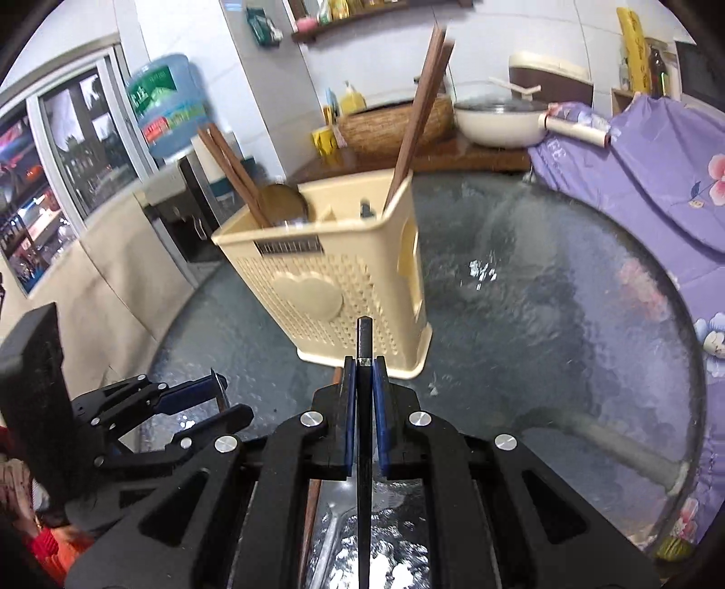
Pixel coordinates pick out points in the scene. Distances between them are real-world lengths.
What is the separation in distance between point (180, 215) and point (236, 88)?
50.3cm

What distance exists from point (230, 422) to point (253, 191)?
0.183 metres

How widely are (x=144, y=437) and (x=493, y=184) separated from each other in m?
0.714

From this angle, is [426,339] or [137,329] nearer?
[426,339]

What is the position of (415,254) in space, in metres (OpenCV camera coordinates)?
(0.037, -0.027, 0.192)

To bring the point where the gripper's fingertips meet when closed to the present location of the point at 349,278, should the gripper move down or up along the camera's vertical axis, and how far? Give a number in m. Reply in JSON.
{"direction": "up", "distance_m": 0.045}

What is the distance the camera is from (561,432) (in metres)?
0.154

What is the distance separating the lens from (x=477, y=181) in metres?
0.499

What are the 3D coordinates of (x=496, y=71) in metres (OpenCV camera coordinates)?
(0.508, -0.835, 0.710)

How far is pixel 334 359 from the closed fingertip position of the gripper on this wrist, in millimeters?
142

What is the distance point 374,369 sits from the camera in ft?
0.358

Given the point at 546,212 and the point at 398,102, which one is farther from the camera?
the point at 398,102

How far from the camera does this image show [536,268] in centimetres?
28.6

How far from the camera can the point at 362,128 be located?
698 mm

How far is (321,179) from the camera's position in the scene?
32.37 inches

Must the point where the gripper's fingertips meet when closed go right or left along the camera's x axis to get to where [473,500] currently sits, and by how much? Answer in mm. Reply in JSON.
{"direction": "right", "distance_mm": 23}

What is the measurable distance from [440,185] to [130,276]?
110.4 cm

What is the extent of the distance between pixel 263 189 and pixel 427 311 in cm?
19.9

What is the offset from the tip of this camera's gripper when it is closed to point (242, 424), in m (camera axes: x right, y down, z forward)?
(-0.075, 0.045, 0.019)

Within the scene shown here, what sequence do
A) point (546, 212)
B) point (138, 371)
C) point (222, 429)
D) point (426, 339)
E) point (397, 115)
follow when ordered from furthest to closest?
1. point (138, 371)
2. point (397, 115)
3. point (546, 212)
4. point (426, 339)
5. point (222, 429)

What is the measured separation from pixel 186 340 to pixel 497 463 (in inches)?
17.51

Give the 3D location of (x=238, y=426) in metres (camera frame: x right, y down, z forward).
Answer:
(-0.076, 0.082, 0.144)

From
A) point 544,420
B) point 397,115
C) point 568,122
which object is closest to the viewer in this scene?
point 544,420

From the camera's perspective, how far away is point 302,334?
253mm

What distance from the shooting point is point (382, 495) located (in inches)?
6.50

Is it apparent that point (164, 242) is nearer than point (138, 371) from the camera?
No

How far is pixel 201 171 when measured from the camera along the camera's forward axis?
73.8 centimetres
